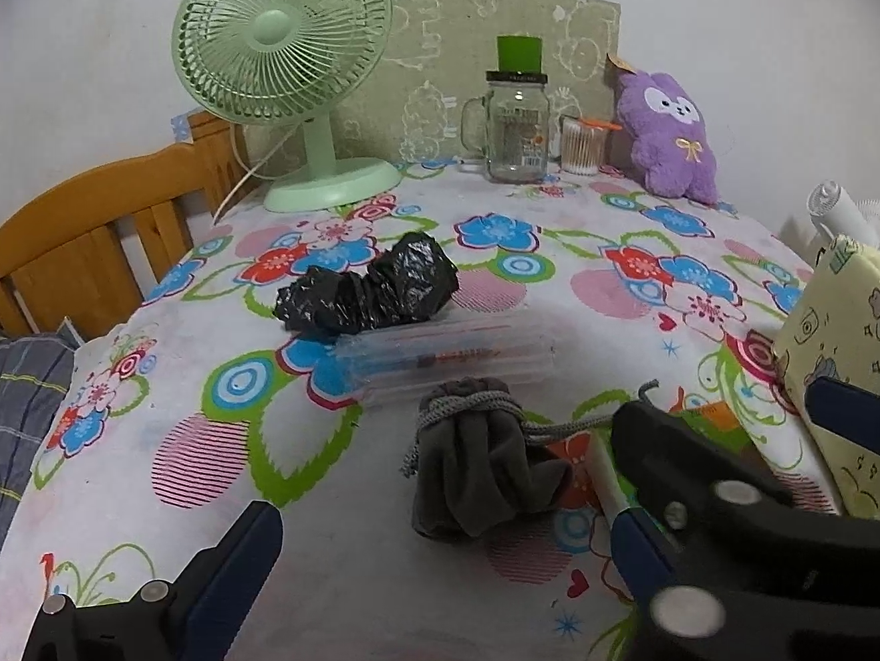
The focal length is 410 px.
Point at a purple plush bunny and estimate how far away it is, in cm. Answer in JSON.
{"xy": [672, 152], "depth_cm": 40.7}
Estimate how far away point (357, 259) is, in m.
0.307
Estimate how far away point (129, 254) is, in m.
0.568
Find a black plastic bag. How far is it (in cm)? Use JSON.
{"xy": [408, 282], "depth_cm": 21.5}
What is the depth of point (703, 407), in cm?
15.3
